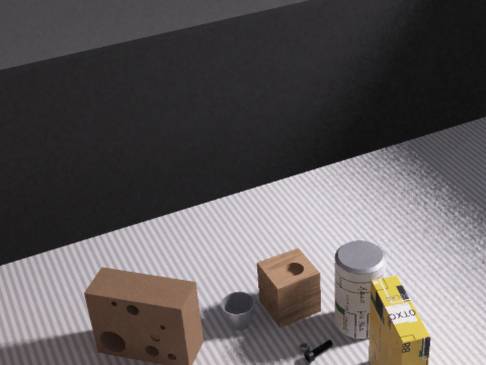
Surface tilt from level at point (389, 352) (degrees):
90
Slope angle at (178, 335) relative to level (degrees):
90
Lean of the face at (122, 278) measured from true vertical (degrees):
90
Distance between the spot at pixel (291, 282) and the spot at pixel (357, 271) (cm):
11
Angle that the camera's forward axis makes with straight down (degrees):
56
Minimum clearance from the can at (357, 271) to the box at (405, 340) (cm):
4
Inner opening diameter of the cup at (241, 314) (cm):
4
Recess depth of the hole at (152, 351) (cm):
1
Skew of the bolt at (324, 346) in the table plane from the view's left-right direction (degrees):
36
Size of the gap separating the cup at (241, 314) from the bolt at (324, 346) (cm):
9
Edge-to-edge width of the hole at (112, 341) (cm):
4
